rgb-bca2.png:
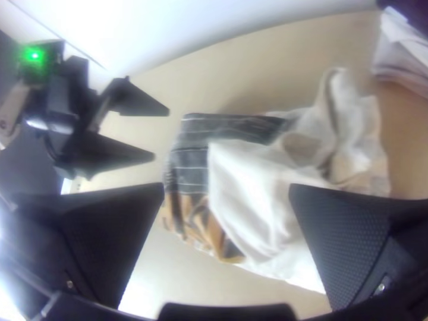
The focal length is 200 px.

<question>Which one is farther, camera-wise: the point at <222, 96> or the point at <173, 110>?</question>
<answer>The more distant is the point at <173, 110>.</answer>
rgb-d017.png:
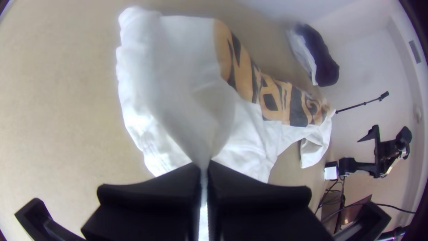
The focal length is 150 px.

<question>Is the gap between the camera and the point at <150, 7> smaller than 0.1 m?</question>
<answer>no</answer>
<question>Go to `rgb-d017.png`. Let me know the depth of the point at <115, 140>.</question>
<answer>That's 0.133 m.</answer>
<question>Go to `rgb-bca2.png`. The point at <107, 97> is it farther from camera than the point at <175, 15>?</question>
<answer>no</answer>
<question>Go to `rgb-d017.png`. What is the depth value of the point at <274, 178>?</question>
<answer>The camera is 0.254 m from the point at <274, 178>.</answer>
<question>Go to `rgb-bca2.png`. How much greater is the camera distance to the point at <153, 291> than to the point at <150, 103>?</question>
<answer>Looks like 0.067 m.</answer>
